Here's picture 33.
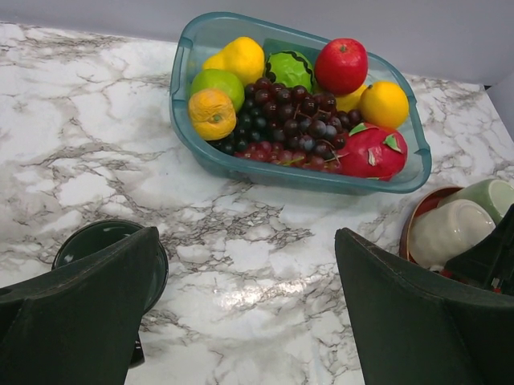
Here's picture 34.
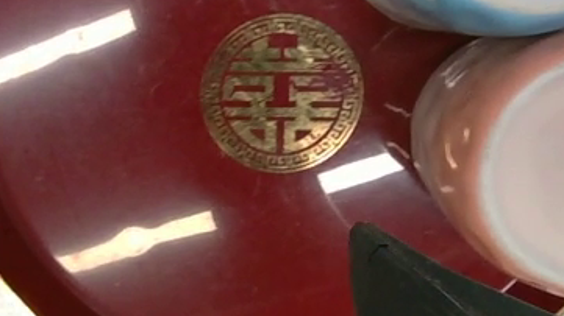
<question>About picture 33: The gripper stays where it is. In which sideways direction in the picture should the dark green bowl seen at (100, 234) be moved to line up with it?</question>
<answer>right</answer>
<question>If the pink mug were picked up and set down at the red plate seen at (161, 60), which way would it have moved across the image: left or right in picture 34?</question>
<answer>left</answer>
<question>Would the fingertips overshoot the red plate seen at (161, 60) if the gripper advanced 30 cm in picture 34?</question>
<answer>yes</answer>
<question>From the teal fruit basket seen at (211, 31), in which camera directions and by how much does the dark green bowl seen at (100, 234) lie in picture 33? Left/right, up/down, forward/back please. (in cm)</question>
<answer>left 7.1, down 26.4, back 16.6</answer>
